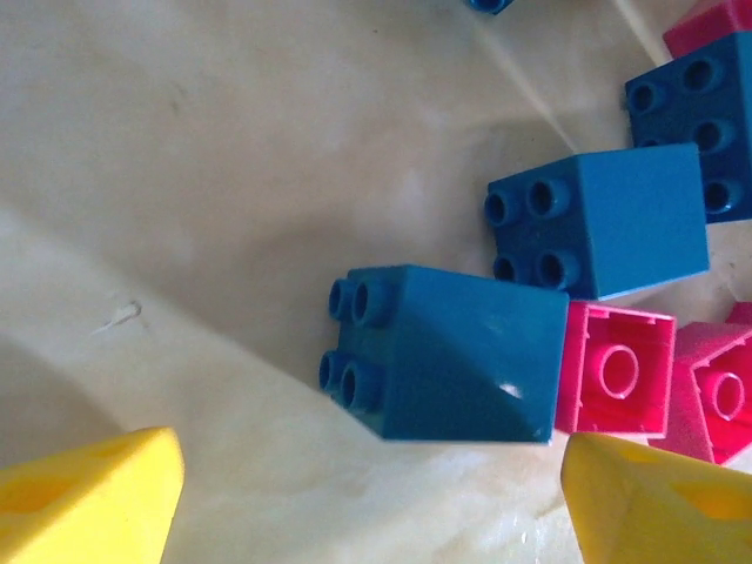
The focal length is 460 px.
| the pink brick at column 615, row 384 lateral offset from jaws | Right 0.062 m |
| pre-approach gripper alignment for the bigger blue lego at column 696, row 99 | Right 0.088 m; up 0.063 m |
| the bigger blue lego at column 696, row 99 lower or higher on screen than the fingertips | Higher |
